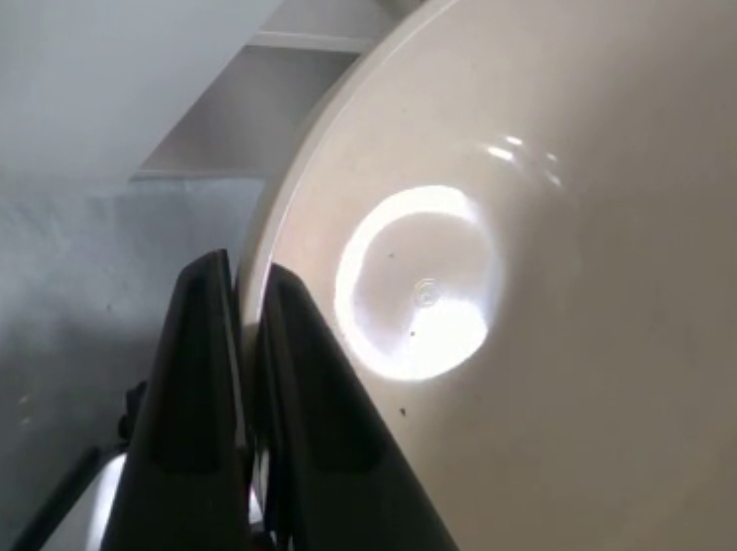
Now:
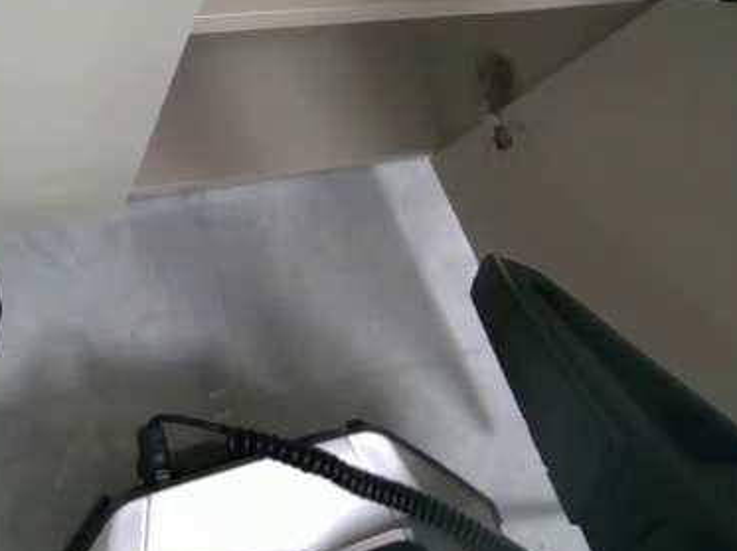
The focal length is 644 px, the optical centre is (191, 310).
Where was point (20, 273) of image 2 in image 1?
[9, 238]
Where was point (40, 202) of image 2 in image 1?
[50, 172]
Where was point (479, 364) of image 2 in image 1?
hidden
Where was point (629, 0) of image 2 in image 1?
hidden
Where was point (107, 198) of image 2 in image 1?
[111, 176]
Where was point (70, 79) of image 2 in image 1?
[127, 69]
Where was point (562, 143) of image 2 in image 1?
hidden
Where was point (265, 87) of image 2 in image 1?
[261, 92]
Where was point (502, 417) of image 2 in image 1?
hidden
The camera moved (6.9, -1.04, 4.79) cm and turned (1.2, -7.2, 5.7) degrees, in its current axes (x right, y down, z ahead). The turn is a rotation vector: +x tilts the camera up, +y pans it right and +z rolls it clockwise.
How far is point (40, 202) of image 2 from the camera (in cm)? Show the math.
Same point in image 1: (50, 172)
Lens distortion: small
Without the rotation = (50, 172) rotated by (-1.2, 7.2, -5.7) degrees = (121, 199)
Disparity in x = 121 − 40 = 81 px
Pixels from centre = 121 − 191 = -70 px
Depth = (focal length × move right − pixels from centre × move ahead) / disparity = (644 × 6.9 − (-70) × 4.79) / 81 = (4443.6 − (-335.3)) / 81 = 4778.9 / 81 = 59.0 cm
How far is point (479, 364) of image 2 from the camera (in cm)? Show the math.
Same point in image 1: hidden, so can't triangulate
Depth by eye ≈ 85.6 cm
